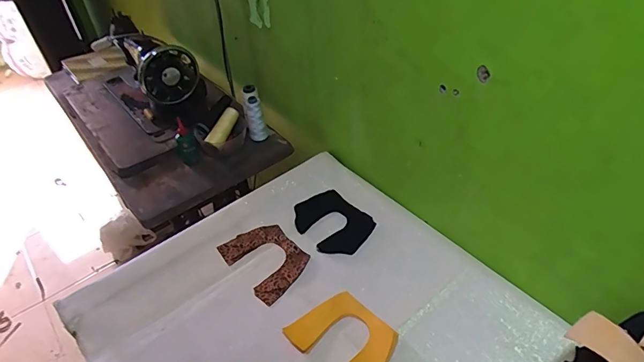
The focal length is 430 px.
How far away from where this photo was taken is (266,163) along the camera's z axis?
1069mm

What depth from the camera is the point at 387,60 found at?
2.344 feet

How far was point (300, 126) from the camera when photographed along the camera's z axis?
1.09 m

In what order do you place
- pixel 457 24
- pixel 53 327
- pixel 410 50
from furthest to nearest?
pixel 53 327, pixel 410 50, pixel 457 24

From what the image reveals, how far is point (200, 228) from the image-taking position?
33.56 inches

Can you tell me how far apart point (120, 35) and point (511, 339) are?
3.846 feet

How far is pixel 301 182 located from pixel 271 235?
15.1 cm

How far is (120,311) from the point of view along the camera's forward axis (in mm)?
736

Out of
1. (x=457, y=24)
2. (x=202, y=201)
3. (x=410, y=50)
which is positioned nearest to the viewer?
(x=457, y=24)

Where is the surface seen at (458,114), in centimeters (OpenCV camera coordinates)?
(20.9, -10.2, 65.0)

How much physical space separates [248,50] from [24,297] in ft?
4.66

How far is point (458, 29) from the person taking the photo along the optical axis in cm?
58.2

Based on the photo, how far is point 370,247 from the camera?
803mm

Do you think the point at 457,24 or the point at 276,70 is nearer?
the point at 457,24

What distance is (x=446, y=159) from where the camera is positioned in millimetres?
723

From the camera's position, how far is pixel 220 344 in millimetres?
674

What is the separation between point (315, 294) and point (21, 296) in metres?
1.57

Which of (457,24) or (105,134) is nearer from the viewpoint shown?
(457,24)

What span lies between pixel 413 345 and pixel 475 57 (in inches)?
16.95

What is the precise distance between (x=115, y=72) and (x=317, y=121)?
2.662 ft

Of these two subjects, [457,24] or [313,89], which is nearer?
[457,24]

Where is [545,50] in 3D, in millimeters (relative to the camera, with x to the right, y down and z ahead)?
(259, -151, 492)

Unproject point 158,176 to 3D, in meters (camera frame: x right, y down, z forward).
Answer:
(-0.389, -0.010, 1.011)
